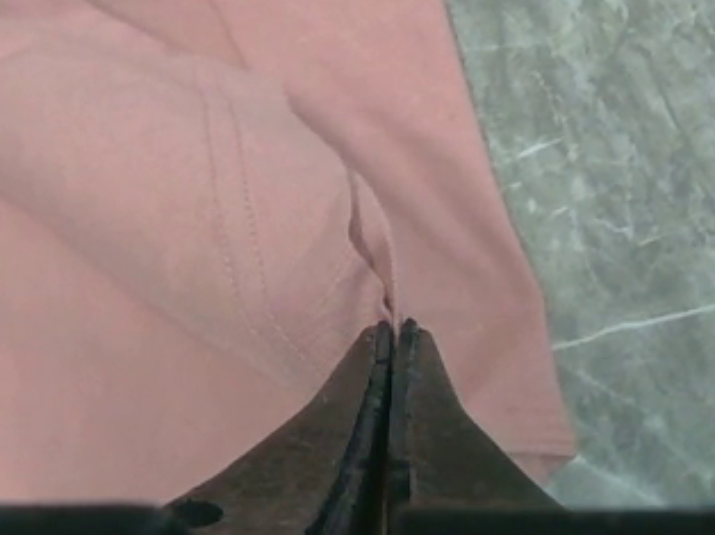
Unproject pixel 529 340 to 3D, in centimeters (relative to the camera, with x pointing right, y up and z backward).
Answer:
(6.2, -2.6, -32.0)

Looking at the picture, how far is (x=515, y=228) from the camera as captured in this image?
32.0 cm

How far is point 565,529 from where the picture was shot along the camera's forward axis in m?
0.033

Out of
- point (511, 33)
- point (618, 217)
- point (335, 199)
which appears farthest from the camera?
point (618, 217)

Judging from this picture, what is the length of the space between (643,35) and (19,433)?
246 millimetres

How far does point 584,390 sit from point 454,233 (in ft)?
0.275

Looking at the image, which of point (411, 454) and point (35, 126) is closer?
point (411, 454)

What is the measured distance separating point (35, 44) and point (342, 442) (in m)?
0.193

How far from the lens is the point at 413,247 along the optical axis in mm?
310

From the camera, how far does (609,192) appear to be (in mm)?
323

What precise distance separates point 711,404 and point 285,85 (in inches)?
8.19

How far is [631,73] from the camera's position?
316 mm

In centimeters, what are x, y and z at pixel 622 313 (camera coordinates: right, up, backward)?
(10.1, -1.7, -33.4)

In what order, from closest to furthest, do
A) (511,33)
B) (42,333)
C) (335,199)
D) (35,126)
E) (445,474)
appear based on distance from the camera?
1. (445,474)
2. (335,199)
3. (35,126)
4. (42,333)
5. (511,33)

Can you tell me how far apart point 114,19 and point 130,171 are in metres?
0.071

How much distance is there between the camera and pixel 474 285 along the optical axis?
314 millimetres

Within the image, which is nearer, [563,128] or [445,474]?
[445,474]

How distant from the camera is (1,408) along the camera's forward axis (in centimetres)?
27.7

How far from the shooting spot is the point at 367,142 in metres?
0.298

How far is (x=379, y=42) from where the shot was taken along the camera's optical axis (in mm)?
290

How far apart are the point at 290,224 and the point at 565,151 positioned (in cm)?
14.3

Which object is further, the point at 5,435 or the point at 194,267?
the point at 5,435

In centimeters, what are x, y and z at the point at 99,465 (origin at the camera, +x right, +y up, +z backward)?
(-7.6, -5.8, -27.3)
